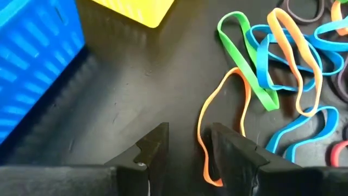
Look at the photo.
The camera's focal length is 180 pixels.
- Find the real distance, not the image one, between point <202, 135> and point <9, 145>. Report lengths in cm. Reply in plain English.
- The segment joining point <202, 135> and point <9, 145> has a length of 11.3 cm.
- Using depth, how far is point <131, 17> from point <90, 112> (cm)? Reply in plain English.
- The direct distance between point <131, 17> and point <90, 112> works out to 7.0 cm.
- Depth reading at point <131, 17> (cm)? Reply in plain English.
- Point <131, 17> lies at roughly 12.2 cm from the camera.
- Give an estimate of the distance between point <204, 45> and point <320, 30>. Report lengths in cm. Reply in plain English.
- Point <320, 30> lies at a distance from point <204, 45> of about 9.0 cm.
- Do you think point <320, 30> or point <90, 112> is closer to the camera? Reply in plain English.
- Weighing point <320, 30> against point <90, 112> for camera distance, the nearer is point <90, 112>.
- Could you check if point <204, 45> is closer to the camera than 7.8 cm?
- nope
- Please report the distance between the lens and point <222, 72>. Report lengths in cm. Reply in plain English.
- From the lens, point <222, 72> is about 12.6 cm away.
